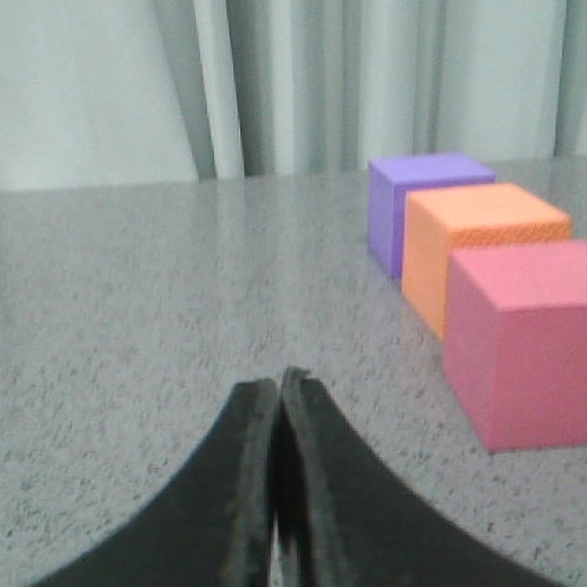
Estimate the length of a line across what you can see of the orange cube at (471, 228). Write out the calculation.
Real size ≈ 8.1 cm
Edges: (402, 284), (521, 189)
Size in the image = sqrt((521 - 402)^2 + (284 - 189)^2) = 152 px
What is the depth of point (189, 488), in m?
0.08
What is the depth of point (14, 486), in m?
0.25
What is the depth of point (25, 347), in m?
0.35
